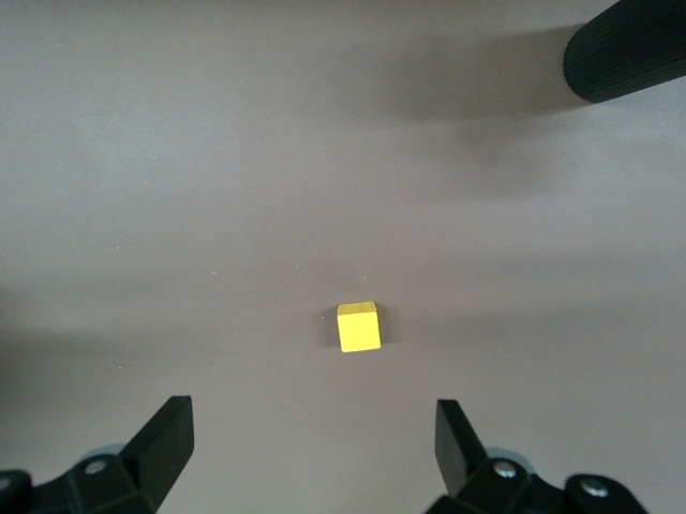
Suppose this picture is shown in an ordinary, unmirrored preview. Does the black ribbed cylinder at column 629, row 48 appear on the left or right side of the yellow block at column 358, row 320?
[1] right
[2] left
[1]
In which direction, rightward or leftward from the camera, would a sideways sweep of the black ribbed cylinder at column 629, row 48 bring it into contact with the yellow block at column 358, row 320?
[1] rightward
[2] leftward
[2]
